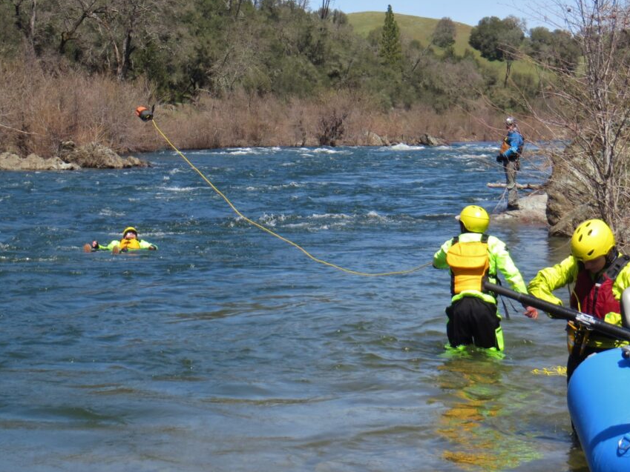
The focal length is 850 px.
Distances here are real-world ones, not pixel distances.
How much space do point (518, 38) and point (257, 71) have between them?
4686 centimetres

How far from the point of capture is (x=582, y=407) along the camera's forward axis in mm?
4865

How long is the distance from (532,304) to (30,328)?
22.5 feet

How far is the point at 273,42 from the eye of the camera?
73.2 metres

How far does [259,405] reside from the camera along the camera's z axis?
23.7 feet

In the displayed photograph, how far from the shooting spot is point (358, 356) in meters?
8.84

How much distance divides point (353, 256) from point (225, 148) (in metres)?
34.4

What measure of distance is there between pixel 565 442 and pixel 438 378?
1855 mm

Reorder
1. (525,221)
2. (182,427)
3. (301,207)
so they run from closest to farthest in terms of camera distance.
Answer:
1. (182,427)
2. (525,221)
3. (301,207)

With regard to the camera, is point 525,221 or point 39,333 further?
point 525,221

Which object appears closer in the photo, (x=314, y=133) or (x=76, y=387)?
(x=76, y=387)

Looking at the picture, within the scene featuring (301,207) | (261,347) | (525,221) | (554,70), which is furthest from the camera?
(301,207)

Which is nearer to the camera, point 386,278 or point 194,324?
point 194,324

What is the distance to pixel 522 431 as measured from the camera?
6.42 metres

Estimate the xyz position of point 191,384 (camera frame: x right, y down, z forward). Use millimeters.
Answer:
(-1144, 1377, 7865)

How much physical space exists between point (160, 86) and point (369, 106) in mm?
14510

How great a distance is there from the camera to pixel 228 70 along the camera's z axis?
62.0 metres

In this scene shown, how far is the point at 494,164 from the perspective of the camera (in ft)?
45.8

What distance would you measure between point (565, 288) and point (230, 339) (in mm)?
5251

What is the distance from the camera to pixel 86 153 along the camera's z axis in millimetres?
33729

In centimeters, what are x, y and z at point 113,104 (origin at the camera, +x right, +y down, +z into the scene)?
(-921, -603, 3886)

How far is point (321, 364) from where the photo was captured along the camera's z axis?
28.2 feet

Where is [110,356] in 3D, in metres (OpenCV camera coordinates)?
(-2.14, 1.26, 8.90)
